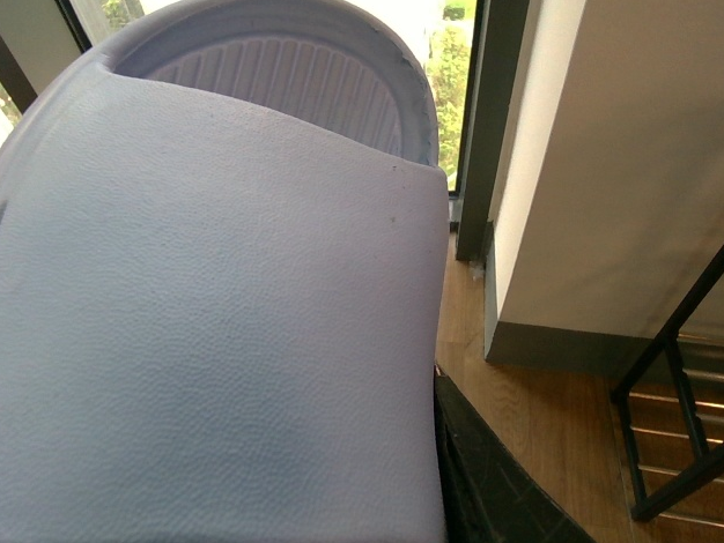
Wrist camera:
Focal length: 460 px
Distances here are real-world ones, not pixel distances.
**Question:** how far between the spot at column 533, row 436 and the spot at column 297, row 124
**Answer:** 69.9 centimetres

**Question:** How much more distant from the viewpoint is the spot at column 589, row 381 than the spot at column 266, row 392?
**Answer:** 66.0 centimetres

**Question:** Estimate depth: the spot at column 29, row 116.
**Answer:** 7.4 centimetres

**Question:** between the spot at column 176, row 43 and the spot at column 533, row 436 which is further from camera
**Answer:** the spot at column 533, row 436

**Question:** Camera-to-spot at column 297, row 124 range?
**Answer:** 7.4 centimetres

